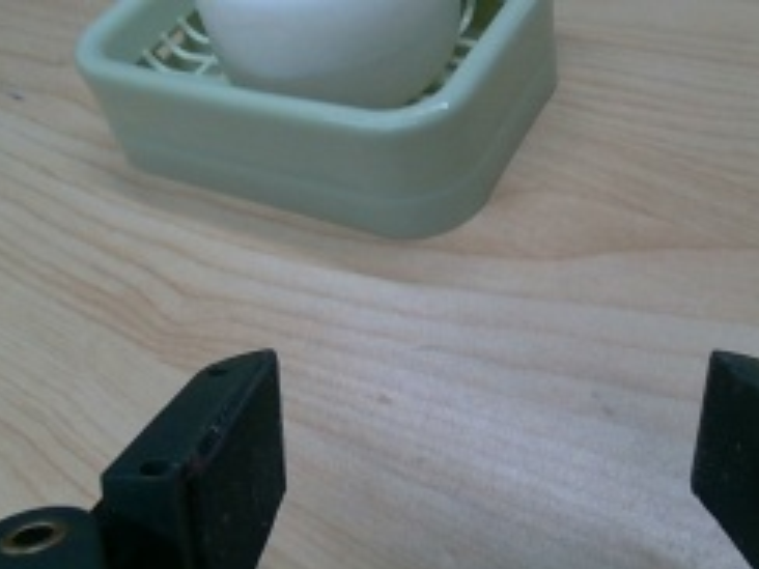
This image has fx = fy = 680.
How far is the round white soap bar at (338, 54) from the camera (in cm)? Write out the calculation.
Actual size ≈ 5.6 cm
Edges: (219, 54), (449, 54)
Size in the image = 449 - 219 = 230 px
Depth = focal length · actual size / size in the image = 680 · 5.6 / 230 = 16.6 cm
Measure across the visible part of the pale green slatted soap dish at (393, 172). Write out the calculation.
Actual size ≈ 11.8 cm
Edges: (110, 119), (533, 119)
Size in the image = 533 - 110 = 423 px
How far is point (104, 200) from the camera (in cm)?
20.0
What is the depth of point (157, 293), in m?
0.18
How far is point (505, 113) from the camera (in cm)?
17.2
